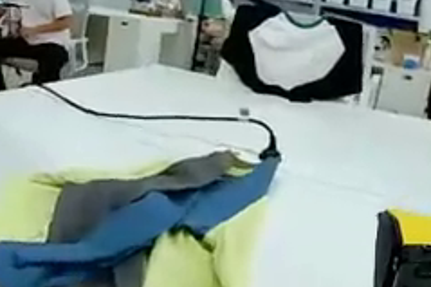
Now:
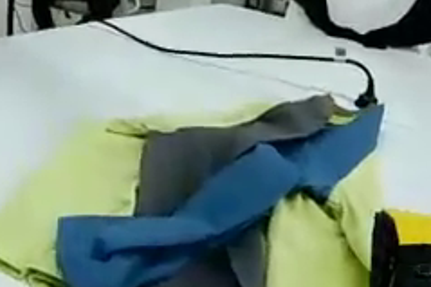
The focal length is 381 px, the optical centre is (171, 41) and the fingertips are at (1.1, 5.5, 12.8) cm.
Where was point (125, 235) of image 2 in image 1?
[37, 254]
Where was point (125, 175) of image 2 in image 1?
[43, 214]
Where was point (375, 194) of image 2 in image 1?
[258, 231]
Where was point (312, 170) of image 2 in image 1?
[196, 213]
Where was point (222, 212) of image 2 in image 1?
[113, 241]
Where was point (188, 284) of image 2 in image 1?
out of view
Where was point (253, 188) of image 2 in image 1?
[141, 225]
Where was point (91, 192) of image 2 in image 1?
[17, 225]
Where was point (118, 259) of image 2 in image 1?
[29, 268]
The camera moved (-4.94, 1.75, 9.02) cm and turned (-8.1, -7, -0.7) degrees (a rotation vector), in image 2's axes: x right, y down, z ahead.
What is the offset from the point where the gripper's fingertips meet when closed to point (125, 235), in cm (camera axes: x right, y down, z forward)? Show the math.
Same point in image 1: (37, 254)
Lens distortion: too large to triangulate
Depth: about 19.4 cm
Right of the camera: about -2.6 cm
Down from the camera: about 11.0 cm
Offset = (right, down, depth) - fingertips = (-2.6, 11.0, 19.4) - (1.1, 5.5, 12.8) = (-3.7, 5.5, 6.6) cm
Is that point where the fingertips would close? no
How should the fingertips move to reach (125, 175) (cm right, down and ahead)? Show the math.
Same point in image 1: (43, 214)
Lens distortion: too large to triangulate
Depth: about 27.3 cm
Right of the camera: about -3.5 cm
Down from the camera: about 10.1 cm
Offset = (right, down, depth) - fingertips = (-3.5, 10.1, 27.3) - (1.1, 5.5, 12.8) = (-4.6, 4.6, 14.5) cm
Is that point where the fingertips would close? no
